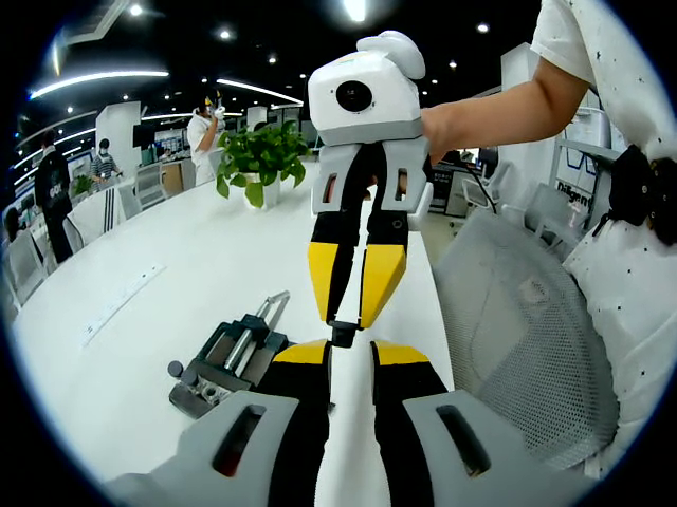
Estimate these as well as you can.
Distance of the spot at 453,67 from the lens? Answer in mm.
approx. 3019 mm
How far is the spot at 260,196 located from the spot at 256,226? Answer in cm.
approx. 12.8 cm
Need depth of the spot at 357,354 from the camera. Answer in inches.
approx. 10.2 in
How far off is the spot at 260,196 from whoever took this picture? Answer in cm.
approx. 66.9 cm
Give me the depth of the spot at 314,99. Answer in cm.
approx. 12.5 cm
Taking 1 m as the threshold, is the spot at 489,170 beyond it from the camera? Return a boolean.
true
